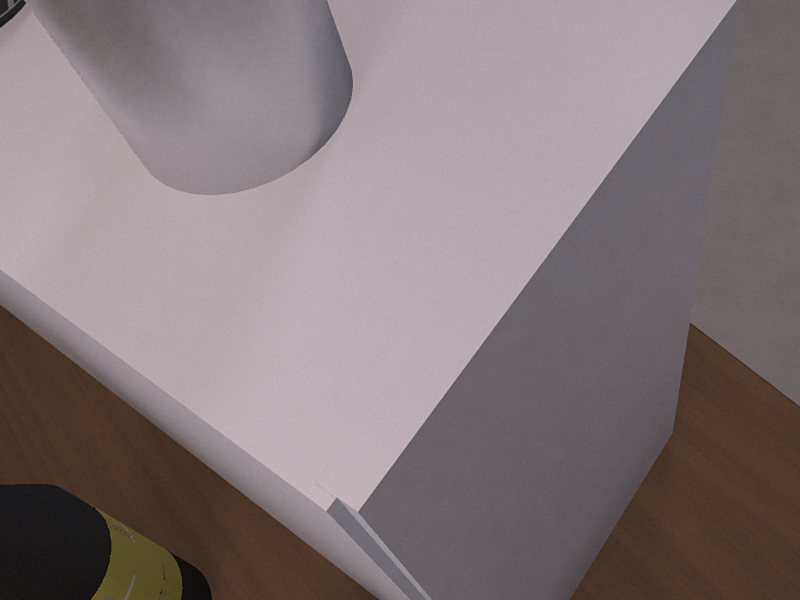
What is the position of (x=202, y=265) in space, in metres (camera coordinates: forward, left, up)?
(0.209, 0.050, 0.009)

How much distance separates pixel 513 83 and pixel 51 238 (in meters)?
0.133

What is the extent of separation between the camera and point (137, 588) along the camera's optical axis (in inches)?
15.65

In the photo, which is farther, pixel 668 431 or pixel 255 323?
pixel 668 431

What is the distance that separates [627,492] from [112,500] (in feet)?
1.042

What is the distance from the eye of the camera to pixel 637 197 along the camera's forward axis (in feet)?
0.730

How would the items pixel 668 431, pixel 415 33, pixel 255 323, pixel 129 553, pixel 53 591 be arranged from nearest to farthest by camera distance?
pixel 255 323
pixel 415 33
pixel 53 591
pixel 129 553
pixel 668 431

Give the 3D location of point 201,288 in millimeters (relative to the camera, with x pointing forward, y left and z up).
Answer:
(205, 50, 3)

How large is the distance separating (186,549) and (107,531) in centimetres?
12.1

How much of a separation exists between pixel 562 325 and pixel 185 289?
0.323 ft

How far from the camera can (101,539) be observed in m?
0.373

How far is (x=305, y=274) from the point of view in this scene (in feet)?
0.658

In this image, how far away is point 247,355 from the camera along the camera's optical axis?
0.629 feet

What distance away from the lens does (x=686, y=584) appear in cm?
42.5

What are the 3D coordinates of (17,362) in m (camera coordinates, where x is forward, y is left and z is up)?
(0.599, 0.279, -0.046)

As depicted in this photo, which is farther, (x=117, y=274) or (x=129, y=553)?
(x=129, y=553)

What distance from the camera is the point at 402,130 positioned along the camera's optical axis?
0.718 ft

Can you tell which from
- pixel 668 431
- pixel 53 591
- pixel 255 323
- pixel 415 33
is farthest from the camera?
pixel 668 431

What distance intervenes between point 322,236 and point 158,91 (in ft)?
0.168

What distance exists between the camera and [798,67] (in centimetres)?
174.9

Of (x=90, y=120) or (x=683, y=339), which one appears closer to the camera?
(x=90, y=120)

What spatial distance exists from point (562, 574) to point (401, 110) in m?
0.252

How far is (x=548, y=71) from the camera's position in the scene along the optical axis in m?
0.218
